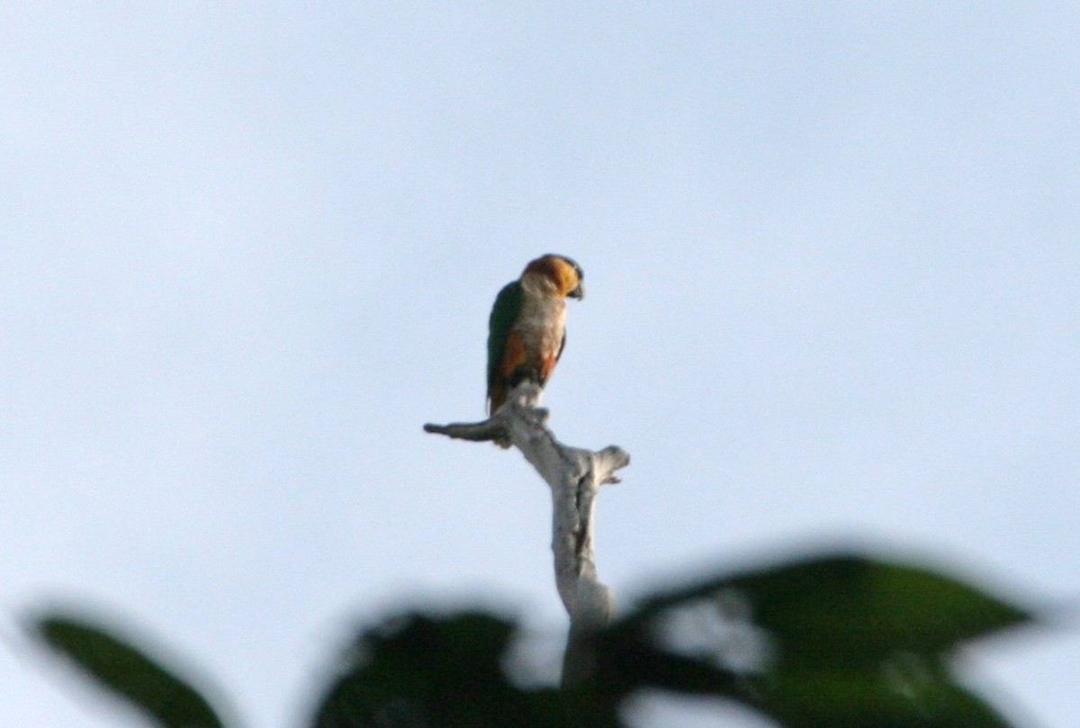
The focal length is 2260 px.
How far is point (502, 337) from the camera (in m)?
2.938
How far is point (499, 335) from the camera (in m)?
2.951
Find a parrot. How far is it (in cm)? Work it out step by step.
Pixel: (529, 325)
Edges: (490, 414), (562, 255)
Span in the image = √((562 − 490)² + (414 − 255)²) = 175 px
True span ≈ 22.8 cm
Distance from the camera = focal length × true span / span in the image = 2260 × 22.8 / 175 = 294.4 cm
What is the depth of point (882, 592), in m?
1.016
